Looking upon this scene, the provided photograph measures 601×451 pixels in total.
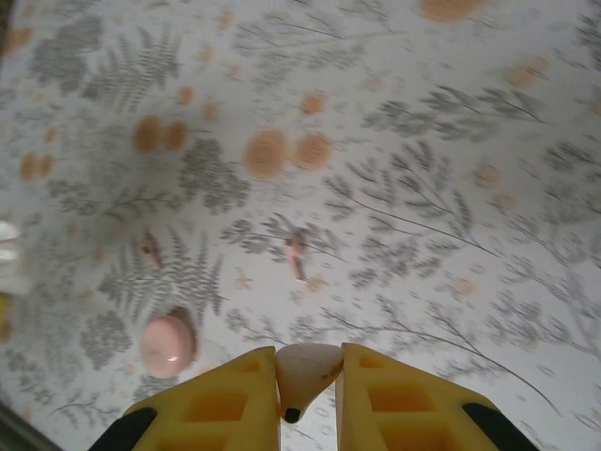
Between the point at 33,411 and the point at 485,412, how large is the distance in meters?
0.49

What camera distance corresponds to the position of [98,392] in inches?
13.59

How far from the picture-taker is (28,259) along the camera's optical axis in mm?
180

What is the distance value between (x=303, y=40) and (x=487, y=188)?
0.600 ft

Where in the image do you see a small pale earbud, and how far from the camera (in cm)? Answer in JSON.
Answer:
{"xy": [305, 365], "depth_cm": 7.9}

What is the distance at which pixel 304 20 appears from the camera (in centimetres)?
29.4

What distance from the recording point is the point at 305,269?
263 millimetres

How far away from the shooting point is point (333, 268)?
25.4 centimetres

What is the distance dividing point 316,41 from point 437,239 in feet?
0.59

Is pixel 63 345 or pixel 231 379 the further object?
pixel 63 345

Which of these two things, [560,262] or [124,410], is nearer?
[560,262]

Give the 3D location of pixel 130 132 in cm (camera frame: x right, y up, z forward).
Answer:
(-17.8, 9.6, 37.5)

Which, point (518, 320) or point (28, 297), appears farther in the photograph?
point (28, 297)

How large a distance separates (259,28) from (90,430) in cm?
40.0

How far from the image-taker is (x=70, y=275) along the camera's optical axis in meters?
0.39

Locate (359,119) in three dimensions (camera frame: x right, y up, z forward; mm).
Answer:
(40, 75, 260)

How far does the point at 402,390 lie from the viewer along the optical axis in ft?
0.23

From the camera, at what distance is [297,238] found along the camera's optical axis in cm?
27.0
